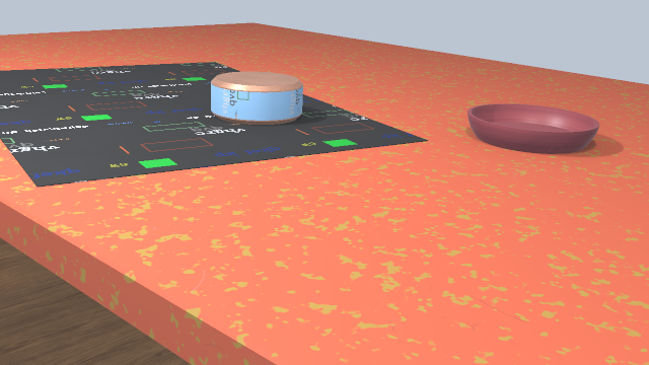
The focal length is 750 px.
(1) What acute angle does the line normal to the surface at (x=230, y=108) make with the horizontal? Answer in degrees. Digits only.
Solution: 0
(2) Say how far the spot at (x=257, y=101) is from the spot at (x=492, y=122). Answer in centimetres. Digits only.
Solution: 22
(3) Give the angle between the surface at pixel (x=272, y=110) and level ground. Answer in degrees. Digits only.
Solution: 90
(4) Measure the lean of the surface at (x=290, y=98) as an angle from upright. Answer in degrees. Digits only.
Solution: 0
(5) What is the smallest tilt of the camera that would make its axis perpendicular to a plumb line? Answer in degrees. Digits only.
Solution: 17
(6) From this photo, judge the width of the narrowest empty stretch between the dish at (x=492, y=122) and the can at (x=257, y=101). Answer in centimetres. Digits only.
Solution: 15
